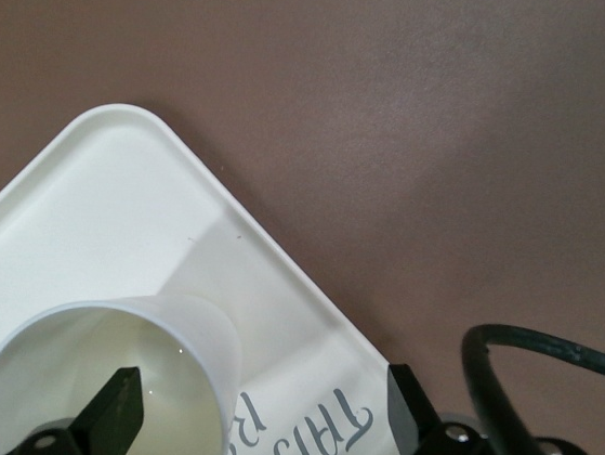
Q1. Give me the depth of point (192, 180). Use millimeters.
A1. 203 millimeters.

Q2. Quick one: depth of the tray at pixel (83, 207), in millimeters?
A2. 205 millimeters.

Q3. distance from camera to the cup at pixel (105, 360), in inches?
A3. 7.3 inches.

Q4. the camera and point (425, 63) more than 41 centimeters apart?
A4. No.

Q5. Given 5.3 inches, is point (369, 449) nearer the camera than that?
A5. No.

